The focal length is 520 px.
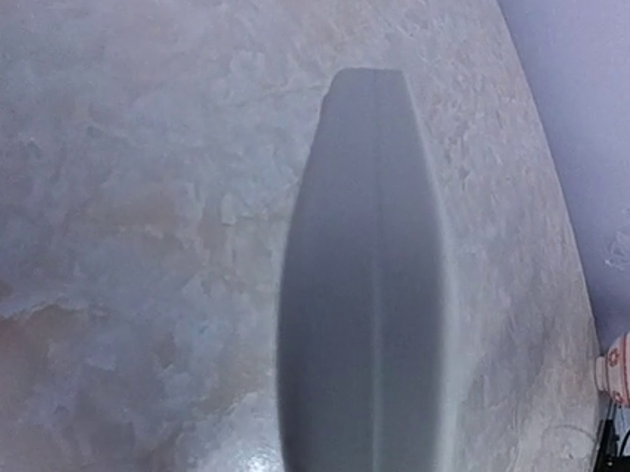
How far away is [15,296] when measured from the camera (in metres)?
0.138

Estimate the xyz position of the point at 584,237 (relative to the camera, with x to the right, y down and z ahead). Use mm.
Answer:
(408, -4, 721)

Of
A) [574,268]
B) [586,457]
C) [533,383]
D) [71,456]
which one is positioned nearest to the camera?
[71,456]

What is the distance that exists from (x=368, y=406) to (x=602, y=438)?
755 mm

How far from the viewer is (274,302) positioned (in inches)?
8.54

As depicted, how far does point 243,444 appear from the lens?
0.618 feet

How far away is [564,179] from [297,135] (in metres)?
0.596

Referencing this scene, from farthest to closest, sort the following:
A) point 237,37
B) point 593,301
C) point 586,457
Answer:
point 593,301, point 586,457, point 237,37

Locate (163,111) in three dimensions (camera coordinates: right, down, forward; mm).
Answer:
(-59, -48, 193)

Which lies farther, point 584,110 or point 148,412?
point 584,110

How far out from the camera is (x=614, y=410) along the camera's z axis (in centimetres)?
71.2

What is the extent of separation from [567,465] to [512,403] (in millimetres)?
186

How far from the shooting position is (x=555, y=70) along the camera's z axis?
2.184 feet

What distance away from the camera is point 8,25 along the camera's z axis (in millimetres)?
148

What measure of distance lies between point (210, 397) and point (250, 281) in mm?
50

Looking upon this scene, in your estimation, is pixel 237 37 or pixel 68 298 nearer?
pixel 68 298

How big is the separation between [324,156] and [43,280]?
11.7 cm

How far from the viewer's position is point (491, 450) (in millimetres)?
347

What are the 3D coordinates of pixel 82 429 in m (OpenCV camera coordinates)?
(-0.073, 0.058, 0.143)

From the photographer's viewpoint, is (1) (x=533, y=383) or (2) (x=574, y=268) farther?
(2) (x=574, y=268)

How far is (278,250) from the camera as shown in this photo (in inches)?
8.88

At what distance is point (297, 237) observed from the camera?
61 mm
